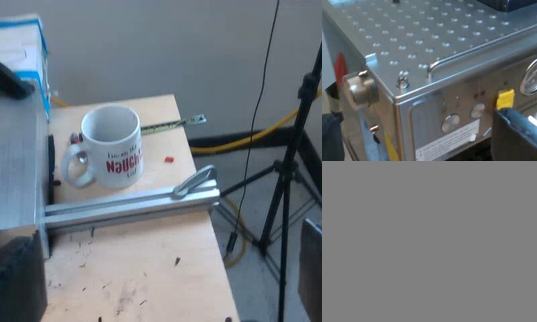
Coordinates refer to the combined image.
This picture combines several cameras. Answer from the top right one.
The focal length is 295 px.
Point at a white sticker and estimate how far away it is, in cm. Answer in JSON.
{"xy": [447, 147], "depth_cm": 26.2}
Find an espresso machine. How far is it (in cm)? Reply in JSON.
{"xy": [410, 30], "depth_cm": 29.3}
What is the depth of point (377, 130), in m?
0.294
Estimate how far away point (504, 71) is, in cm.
24.7
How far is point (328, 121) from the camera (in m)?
0.104
